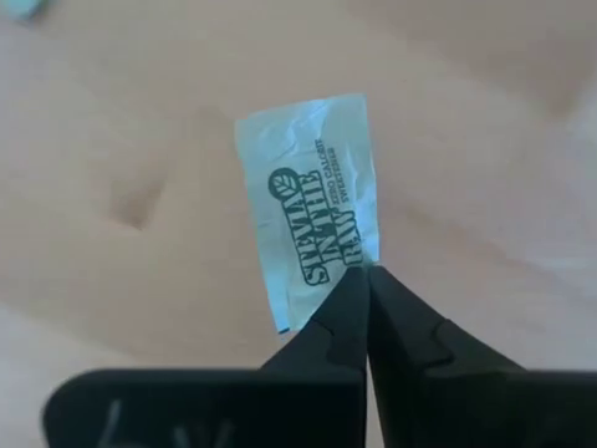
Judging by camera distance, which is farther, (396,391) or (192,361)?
(192,361)

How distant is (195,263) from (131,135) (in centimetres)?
4.7

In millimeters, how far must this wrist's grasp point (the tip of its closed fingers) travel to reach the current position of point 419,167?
50

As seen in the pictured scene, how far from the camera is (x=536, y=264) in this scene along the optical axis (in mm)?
138

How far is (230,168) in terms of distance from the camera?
13.6 cm

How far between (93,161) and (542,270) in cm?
15.8

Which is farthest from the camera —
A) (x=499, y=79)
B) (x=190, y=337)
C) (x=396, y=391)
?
(x=190, y=337)

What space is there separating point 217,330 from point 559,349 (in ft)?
0.416

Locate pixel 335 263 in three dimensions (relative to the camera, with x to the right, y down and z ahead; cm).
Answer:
(1.2, 1.2, 12.5)

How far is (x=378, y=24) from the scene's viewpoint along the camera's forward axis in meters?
0.125

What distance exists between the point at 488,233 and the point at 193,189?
102 mm

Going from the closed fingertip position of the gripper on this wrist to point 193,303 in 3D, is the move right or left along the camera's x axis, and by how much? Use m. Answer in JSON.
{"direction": "left", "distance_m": 0.055}

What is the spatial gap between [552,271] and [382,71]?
0.093m

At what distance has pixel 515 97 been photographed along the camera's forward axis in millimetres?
127

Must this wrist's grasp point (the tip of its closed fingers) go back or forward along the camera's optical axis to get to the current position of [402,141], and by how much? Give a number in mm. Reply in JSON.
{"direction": "forward", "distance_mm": 23}

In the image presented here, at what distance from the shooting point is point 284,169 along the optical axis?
0.411ft

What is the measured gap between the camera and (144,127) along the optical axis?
134 millimetres

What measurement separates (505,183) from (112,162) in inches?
5.16

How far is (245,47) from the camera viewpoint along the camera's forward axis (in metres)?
0.128

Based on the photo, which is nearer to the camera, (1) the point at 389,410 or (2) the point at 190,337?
(1) the point at 389,410

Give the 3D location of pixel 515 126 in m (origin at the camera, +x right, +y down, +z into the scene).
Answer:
(0.072, -0.032, 0.129)

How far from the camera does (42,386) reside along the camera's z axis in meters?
0.154

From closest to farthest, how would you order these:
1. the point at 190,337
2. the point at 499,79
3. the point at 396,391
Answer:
the point at 396,391
the point at 499,79
the point at 190,337

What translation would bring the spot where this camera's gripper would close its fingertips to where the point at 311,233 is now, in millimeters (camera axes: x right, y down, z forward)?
(-15, -16, 17)

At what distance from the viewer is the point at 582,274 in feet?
0.453

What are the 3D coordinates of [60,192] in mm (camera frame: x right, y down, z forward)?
(-78, -10, 139)

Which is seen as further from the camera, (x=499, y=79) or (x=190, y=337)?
(x=190, y=337)
